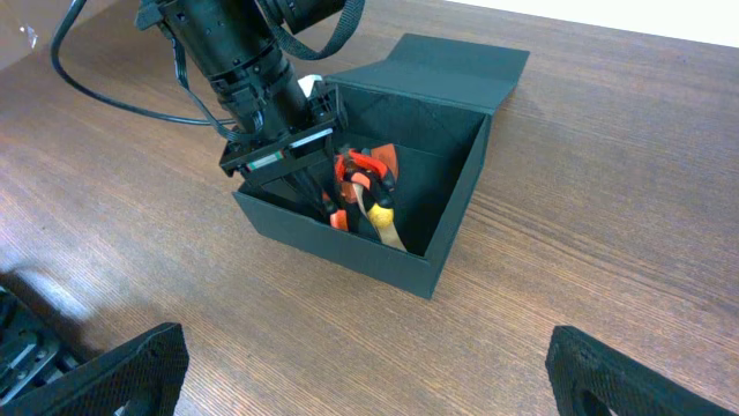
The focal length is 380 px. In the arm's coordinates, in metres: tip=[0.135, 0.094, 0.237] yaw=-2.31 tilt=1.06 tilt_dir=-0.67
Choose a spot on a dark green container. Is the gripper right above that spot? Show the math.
Dark green container: at (424, 97)
Where the gripper would land: below the image
Error right in the image ≈ 0.041 m
Error up in the image ≈ 0.305 m
Image right, in the arm's axes = (cos(yaw), sin(yaw)) = (cos(-2.31), sin(-2.31)) = (-0.674, -0.739)
Image up, in the arm's axes = (-sin(yaw), cos(yaw)) = (0.739, -0.674)
Move = error right * image right + error up * image up = 0.041 * (-0.674, -0.739) + 0.305 * (0.739, -0.674) = (0.198, -0.236) m
New position = tip + move = (0.135, 0.094) + (0.198, -0.236) = (0.333, -0.142) m
Length of the move = sqrt(0.198^2 + (-0.236)^2) = 0.308 m
Lined up (within 0.02 m)? 0.308 >= 0.02, so no
